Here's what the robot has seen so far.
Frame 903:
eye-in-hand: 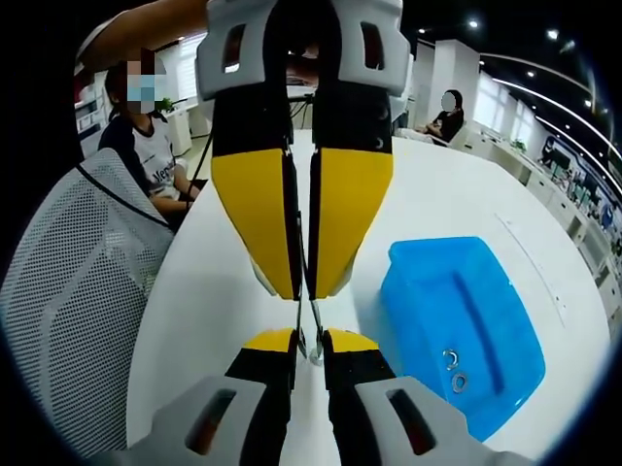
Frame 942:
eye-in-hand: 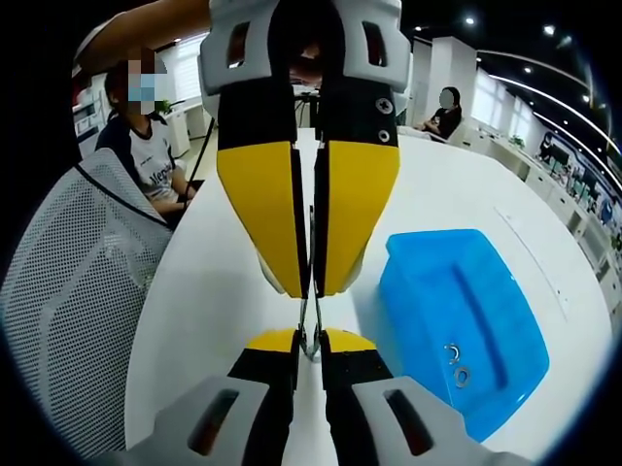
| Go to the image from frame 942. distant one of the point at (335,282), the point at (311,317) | the point at (311,317) |
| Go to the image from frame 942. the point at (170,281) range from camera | 7in |
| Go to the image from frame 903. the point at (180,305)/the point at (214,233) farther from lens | the point at (214,233) |
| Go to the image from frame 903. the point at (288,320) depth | 6in |
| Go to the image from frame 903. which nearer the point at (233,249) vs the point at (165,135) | the point at (233,249) |
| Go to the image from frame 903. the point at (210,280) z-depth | 7in |
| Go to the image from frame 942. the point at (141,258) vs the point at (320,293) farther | the point at (141,258) |
